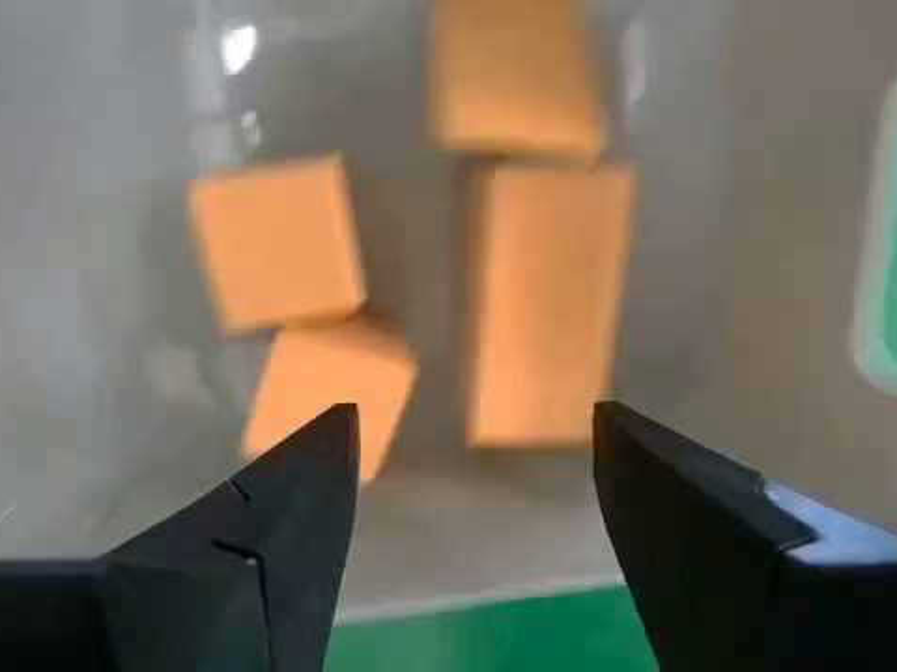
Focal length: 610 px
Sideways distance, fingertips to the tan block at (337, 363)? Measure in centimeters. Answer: 2.9 cm to the left
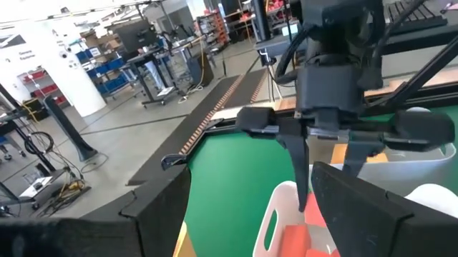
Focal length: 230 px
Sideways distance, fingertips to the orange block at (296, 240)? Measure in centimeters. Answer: 8.1 cm to the right
